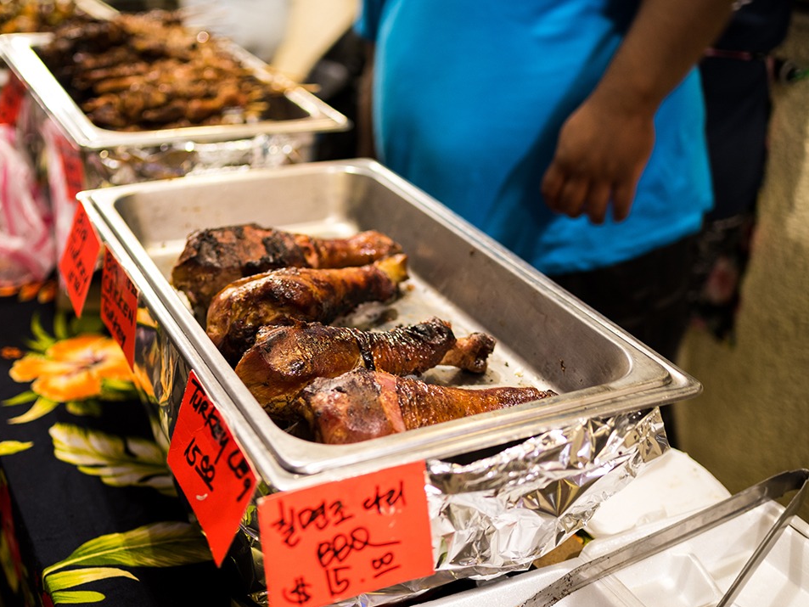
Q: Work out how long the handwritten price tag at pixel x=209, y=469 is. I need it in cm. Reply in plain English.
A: Probably 13.0 centimetres.
